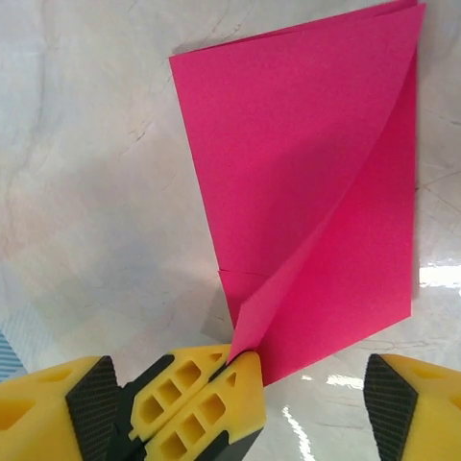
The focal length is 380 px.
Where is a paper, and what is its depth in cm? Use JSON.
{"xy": [299, 114], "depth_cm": 13.1}
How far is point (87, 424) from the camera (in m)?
0.08
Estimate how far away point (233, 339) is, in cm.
16.9
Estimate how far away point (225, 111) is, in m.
0.15
